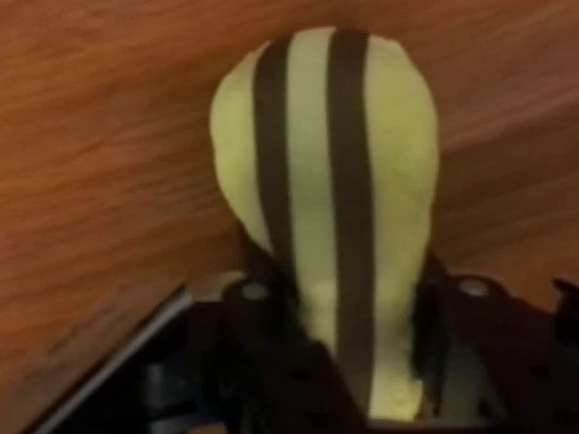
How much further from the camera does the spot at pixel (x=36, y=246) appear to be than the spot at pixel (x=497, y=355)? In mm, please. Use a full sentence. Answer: The range offset of the spot at pixel (x=36, y=246) beyond the spot at pixel (x=497, y=355) is 87 millimeters.
